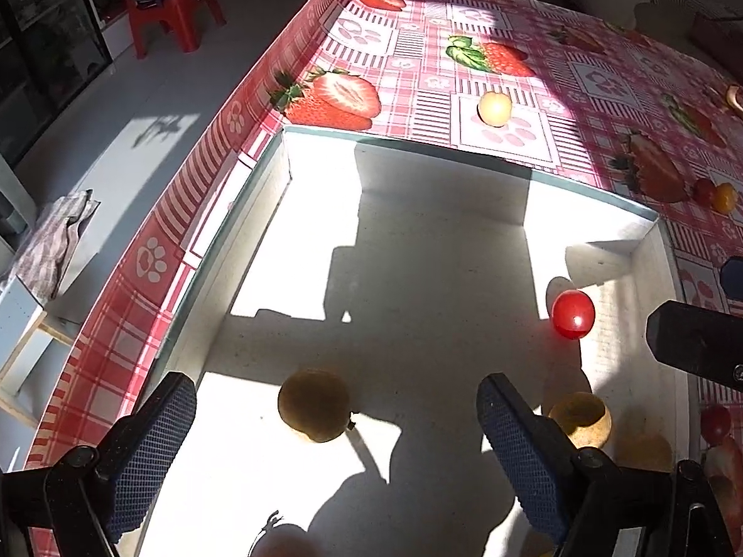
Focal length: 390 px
Based on the image, is the round brown fruit at pixel x=312, y=403 less than 40 millimetres across? Return JSON.
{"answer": true}
Is the pale yellow fruit at pixel x=581, y=414 sitting left or right of the round brown fruit at pixel x=312, y=403 in the photo? Return JSON.
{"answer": "right"}
The round brown fruit at pixel x=312, y=403 is the target. Which way does the red cherry tomato at pixel x=574, y=312 have to move in the image to reach it, right or left? Return JSON.
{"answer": "left"}
Given the red cherry tomato at pixel x=574, y=312, is the round brown fruit at pixel x=312, y=403 down or up from it in the picture? Return JSON.
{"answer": "down"}
In the image, is the pale yellow fruit at pixel x=581, y=414 down or up with respect to the red cherry tomato at pixel x=574, y=312? Return JSON.
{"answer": "down"}
